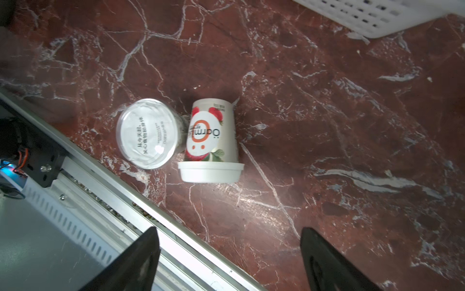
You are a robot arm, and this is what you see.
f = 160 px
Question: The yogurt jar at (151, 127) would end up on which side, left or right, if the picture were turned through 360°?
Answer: left

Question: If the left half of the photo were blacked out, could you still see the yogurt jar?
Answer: no

